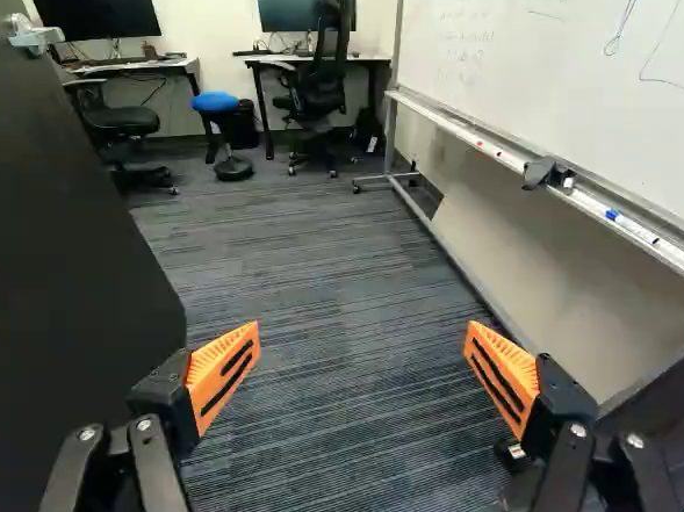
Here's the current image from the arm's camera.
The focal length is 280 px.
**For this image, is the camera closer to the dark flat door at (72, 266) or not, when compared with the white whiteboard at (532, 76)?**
Yes.

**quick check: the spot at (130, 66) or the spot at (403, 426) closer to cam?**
The spot at (403, 426).

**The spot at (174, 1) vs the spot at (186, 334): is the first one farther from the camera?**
Yes.

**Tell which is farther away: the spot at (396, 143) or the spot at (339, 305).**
The spot at (396, 143).

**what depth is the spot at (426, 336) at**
117.1 cm.

